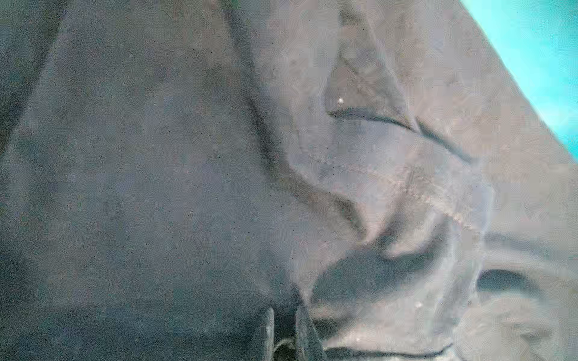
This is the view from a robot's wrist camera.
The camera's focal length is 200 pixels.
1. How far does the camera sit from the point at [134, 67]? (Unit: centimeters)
7.4cm
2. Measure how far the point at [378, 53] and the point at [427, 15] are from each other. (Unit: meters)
0.030m
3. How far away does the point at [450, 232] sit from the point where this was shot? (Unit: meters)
0.103m
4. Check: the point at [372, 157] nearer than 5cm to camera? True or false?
False
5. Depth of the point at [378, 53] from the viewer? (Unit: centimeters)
9.0cm
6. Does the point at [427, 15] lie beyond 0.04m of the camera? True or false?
True
